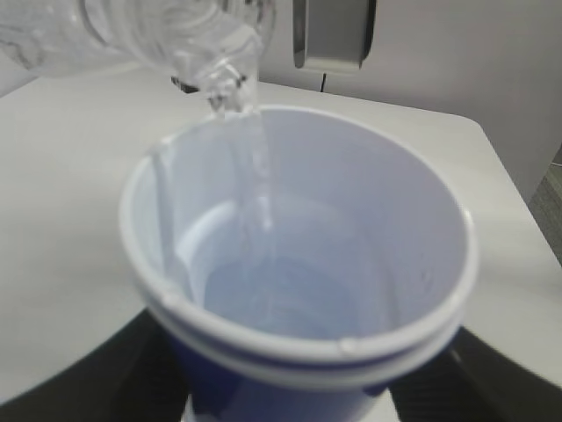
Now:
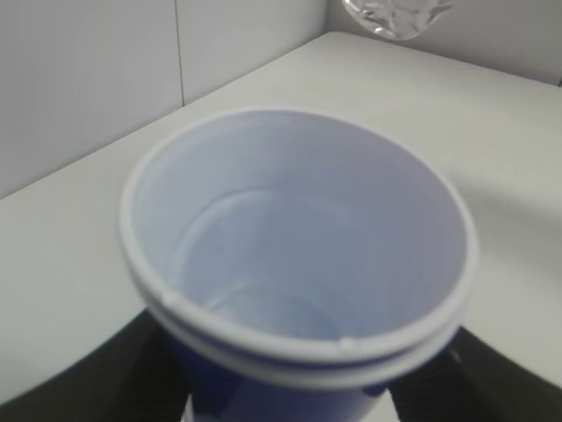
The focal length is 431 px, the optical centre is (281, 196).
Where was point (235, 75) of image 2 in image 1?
out of view
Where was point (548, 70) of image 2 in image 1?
[308, 77]
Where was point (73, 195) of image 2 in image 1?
out of view
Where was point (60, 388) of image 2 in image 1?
on the gripper
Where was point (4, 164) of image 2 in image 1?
out of view
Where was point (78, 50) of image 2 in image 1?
out of view
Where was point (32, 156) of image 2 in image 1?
out of view
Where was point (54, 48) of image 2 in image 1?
out of view
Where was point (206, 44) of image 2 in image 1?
out of view
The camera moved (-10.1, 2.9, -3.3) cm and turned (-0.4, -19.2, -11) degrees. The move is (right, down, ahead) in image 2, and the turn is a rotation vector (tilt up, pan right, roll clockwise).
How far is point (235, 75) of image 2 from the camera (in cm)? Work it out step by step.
Match in image 1: out of view, so can't triangulate
Depth ≈ 54.5 cm
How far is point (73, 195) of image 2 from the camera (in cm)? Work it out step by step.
Match in image 1: out of view, so can't triangulate
Depth ≈ 33.5 cm
